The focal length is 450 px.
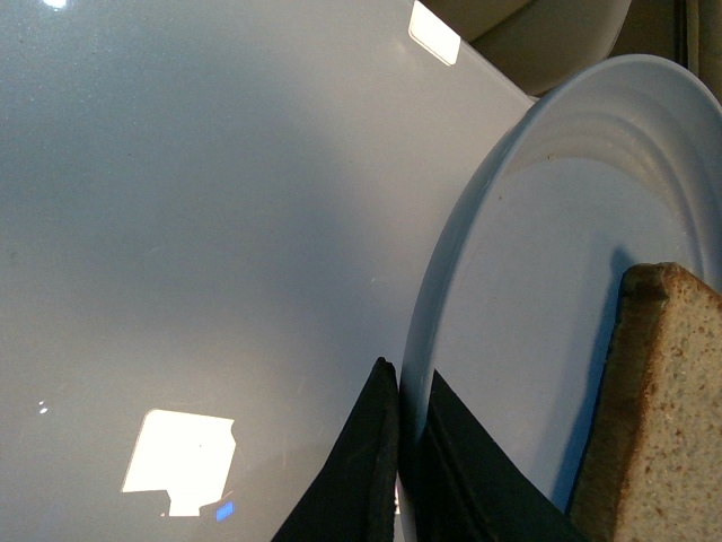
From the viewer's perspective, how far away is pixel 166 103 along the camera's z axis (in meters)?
0.319

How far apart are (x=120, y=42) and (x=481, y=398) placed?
33.1cm

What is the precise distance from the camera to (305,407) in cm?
36.2

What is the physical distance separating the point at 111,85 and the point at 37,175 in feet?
0.257

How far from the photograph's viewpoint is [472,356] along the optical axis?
0.121m

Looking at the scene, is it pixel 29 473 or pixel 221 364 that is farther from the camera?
pixel 221 364

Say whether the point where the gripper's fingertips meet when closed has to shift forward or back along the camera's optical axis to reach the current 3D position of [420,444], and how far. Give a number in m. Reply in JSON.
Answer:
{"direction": "back", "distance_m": 0.022}

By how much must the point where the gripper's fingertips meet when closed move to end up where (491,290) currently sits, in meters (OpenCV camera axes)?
(0.027, -0.018, 0.023)

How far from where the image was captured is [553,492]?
138mm

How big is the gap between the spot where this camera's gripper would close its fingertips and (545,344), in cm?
5.9

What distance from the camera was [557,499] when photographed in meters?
0.139

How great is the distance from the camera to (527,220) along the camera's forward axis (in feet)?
0.432

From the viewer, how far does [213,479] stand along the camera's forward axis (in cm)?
31.4

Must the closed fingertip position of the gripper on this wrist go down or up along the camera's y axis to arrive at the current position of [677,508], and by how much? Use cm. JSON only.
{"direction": "down", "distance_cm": 5.1}

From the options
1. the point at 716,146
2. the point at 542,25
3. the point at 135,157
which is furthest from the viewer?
the point at 542,25

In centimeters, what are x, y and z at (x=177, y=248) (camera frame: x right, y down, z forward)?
(-12.8, -2.0, 31.6)

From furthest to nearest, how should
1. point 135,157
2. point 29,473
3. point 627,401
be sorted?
point 135,157 > point 29,473 > point 627,401

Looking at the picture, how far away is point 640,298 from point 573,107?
7.1 cm

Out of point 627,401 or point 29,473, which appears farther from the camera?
point 29,473

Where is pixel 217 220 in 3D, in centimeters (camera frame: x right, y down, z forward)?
(-10.6, -4.2, 33.4)

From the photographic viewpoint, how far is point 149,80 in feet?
1.030

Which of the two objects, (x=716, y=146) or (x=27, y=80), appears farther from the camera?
(x=27, y=80)

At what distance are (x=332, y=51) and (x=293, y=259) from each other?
197 millimetres

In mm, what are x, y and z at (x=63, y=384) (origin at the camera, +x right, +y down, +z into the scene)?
(-178, 64, 268)

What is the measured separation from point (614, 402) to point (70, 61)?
352mm

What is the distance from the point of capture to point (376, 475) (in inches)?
2.64

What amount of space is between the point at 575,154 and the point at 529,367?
2.72 inches
